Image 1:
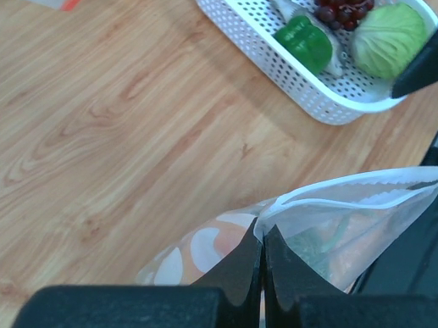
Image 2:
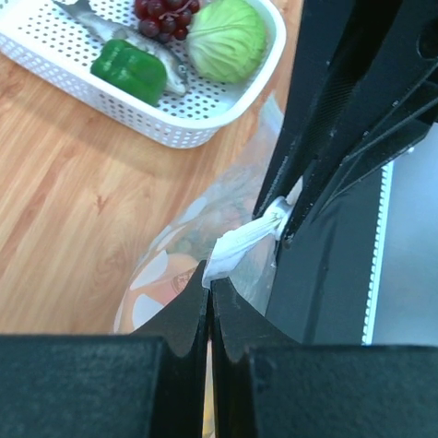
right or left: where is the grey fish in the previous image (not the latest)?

right

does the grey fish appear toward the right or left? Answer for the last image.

left

